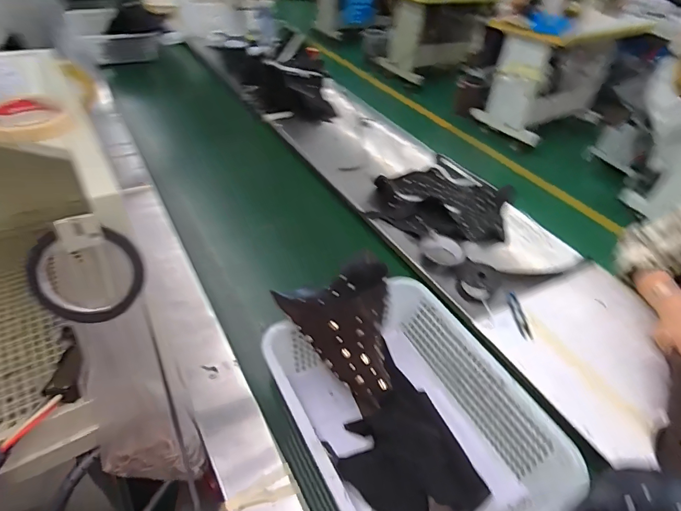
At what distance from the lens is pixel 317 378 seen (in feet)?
2.244

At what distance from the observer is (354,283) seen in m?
0.702

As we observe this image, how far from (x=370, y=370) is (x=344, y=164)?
699mm

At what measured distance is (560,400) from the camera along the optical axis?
671 mm

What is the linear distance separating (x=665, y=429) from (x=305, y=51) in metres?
1.471

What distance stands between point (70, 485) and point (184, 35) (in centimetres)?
152.6

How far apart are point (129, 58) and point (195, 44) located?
0.246 meters

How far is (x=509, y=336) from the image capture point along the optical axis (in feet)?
2.478

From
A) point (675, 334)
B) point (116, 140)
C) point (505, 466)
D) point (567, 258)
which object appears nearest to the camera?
point (505, 466)

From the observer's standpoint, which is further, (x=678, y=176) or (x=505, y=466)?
(x=678, y=176)

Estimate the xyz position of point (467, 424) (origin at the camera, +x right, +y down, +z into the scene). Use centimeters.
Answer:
(20.7, 27.6, 67.2)

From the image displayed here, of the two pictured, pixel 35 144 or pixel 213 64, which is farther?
pixel 213 64

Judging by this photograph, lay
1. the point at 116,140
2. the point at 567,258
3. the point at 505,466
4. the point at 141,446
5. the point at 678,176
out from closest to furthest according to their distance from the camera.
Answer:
the point at 141,446
the point at 505,466
the point at 567,258
the point at 116,140
the point at 678,176

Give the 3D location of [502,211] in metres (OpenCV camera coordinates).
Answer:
(0.405, -0.109, 1.027)

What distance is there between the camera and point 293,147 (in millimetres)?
1315

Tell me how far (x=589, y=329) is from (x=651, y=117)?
7.120 feet

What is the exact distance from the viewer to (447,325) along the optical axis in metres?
0.677

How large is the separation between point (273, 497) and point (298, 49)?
1388 millimetres

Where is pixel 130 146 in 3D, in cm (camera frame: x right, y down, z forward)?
(-56.0, -29.2, 109.8)

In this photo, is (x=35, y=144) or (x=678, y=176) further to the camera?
(x=678, y=176)

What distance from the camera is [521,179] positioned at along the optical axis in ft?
7.772

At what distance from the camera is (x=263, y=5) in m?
1.588

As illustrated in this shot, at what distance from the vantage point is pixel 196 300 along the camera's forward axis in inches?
29.48
